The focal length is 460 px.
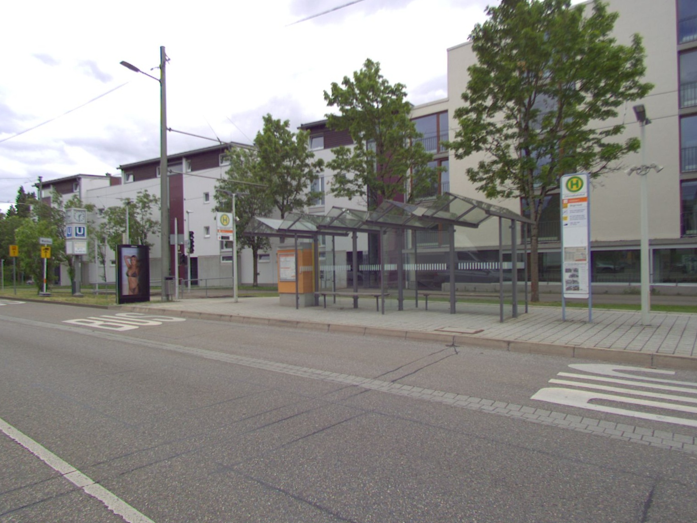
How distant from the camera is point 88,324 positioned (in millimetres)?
12885

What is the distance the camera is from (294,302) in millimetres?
14489

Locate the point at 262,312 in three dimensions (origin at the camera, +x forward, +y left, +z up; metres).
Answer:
(13.13, 2.50, -1.45)

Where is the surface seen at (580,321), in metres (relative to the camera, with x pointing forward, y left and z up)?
(10.19, -4.87, -1.23)

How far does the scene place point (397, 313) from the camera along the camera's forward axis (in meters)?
12.3

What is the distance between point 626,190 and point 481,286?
7617mm

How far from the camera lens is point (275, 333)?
10.5 meters

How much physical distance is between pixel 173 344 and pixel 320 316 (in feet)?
13.2

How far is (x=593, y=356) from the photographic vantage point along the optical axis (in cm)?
742

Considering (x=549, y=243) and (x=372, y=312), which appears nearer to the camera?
(x=372, y=312)

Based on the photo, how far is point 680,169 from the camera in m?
20.9

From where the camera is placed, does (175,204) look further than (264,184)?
Yes

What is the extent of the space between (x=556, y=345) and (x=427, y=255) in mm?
20428

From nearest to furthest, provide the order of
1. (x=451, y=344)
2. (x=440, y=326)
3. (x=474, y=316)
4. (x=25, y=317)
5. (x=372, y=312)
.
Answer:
(x=451, y=344) → (x=440, y=326) → (x=474, y=316) → (x=372, y=312) → (x=25, y=317)

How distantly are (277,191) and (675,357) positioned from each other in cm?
2005

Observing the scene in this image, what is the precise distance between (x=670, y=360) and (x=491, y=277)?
17.8 meters

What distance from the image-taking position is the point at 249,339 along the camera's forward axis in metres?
9.77

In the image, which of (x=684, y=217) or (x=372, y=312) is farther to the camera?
(x=684, y=217)

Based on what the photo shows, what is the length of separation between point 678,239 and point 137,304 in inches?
864

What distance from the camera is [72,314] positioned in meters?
16.2

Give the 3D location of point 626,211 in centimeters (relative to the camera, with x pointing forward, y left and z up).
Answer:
(2211, -1254, 219)

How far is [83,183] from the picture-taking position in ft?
146

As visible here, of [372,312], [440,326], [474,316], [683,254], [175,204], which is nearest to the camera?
[440,326]
